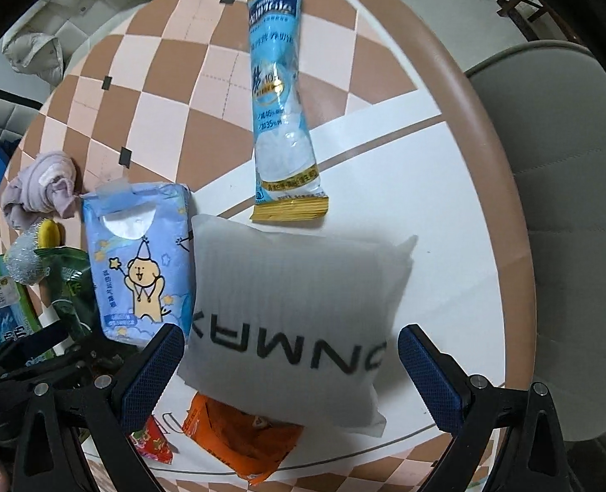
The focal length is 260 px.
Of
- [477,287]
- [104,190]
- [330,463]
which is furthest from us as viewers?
[330,463]

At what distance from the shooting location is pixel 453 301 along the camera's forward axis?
149 millimetres

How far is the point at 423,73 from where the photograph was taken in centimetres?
12.7

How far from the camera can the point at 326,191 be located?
5.67 inches

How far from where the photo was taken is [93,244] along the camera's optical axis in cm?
12.1

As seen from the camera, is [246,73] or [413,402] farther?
[413,402]

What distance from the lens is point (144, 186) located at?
0.118 m

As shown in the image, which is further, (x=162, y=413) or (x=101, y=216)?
(x=162, y=413)

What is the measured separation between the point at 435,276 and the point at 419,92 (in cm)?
11.8

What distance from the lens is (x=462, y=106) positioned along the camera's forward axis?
125 millimetres

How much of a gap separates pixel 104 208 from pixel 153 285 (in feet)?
0.189

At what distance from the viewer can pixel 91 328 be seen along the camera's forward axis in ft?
0.430

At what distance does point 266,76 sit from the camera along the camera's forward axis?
114mm

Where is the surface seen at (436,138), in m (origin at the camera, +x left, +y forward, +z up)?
(-0.084, 0.134, 0.067)

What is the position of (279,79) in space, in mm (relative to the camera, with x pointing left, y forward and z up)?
(11, 114, 88)

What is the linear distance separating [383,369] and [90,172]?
27.0 cm

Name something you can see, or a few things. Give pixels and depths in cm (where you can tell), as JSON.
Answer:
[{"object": "long blue sachet", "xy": [277, 90], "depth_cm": 11.6}, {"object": "white pillow pack", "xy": [293, 323]}]

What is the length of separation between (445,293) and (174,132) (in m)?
0.207
